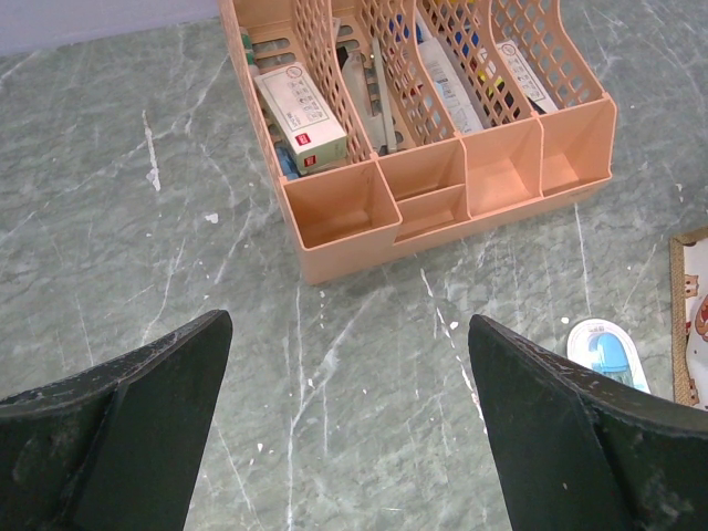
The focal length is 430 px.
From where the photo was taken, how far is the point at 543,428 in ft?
0.301

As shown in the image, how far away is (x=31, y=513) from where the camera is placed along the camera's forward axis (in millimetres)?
62

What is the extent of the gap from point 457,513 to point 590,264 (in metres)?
0.275

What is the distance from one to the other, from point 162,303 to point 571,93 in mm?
462

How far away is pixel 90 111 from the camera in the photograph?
18.37 inches

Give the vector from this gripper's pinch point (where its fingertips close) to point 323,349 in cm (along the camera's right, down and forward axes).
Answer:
(-2.8, 5.5, 24.6)

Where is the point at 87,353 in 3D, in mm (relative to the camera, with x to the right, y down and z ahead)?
(-235, 75, 380)

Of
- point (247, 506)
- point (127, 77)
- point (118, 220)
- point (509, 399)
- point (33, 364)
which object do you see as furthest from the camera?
point (127, 77)

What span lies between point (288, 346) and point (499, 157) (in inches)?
11.07

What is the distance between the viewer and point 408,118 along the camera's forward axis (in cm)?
47.2

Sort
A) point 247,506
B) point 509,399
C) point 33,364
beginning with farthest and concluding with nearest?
1. point 33,364
2. point 247,506
3. point 509,399

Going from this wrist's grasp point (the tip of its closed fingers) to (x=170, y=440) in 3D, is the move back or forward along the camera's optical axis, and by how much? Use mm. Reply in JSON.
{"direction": "back", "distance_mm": 48}

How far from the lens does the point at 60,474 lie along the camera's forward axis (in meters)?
0.063

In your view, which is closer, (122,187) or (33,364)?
(33,364)

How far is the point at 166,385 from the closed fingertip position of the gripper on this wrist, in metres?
0.068

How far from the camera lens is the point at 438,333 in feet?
1.339

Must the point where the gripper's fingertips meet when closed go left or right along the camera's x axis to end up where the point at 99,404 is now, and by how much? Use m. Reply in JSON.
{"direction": "left", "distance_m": 0.044}

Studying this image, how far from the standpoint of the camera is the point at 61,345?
1.249ft

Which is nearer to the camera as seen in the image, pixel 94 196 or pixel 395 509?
pixel 395 509

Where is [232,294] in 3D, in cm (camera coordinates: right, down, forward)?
(-11.3, 2.5, 40.7)

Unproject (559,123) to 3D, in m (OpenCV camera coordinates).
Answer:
(0.200, -0.141, 0.417)

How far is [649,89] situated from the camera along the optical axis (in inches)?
21.10

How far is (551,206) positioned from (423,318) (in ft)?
0.601

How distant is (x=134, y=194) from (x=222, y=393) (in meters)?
0.222

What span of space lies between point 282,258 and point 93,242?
0.602 ft

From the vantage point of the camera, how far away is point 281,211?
441 millimetres

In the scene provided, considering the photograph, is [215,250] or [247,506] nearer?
[247,506]
